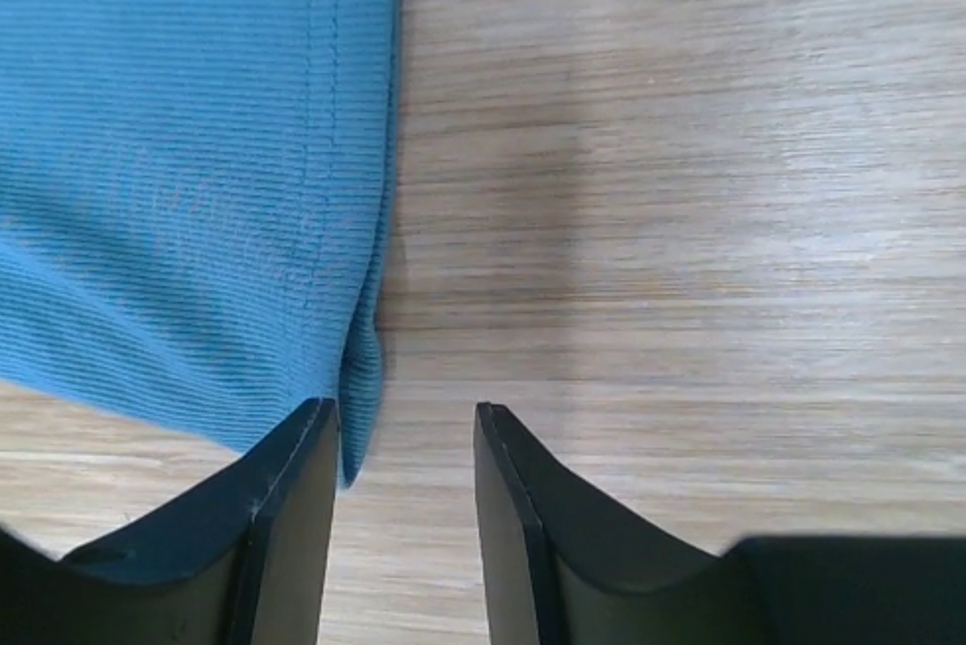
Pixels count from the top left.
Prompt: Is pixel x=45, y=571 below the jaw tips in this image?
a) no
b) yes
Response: b)

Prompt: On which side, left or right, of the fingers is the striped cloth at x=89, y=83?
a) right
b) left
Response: b)

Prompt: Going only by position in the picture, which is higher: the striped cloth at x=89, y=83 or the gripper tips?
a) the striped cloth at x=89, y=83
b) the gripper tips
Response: a)

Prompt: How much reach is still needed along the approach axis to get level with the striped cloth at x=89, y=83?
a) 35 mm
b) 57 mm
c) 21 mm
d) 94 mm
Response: b)

